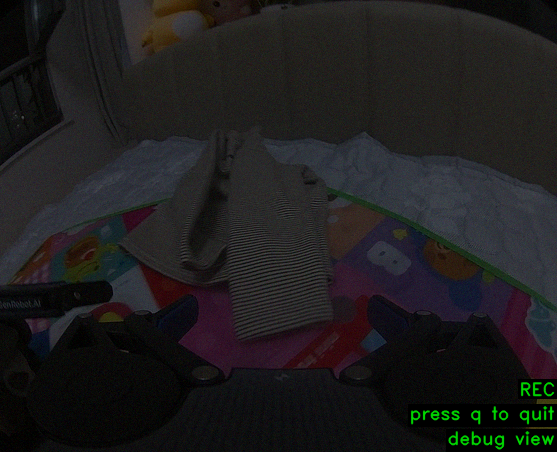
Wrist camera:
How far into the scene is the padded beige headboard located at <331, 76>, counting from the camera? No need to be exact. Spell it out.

Forty-five centimetres

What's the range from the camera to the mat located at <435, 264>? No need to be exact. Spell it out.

Twenty-five centimetres

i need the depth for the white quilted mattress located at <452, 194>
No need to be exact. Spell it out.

Thirty-four centimetres

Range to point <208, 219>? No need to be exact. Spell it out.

Thirty centimetres

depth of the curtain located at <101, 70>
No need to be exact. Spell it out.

One hundred eight centimetres

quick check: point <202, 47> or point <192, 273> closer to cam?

Point <192, 273>

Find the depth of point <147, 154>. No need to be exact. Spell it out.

Seventy centimetres

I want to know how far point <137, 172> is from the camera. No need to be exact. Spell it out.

Sixty centimetres

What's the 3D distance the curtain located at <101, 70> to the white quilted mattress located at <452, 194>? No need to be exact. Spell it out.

One hundred eighty-five centimetres

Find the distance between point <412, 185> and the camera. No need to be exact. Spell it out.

Thirty-seven centimetres

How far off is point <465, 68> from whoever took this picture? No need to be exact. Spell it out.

Thirty centimetres

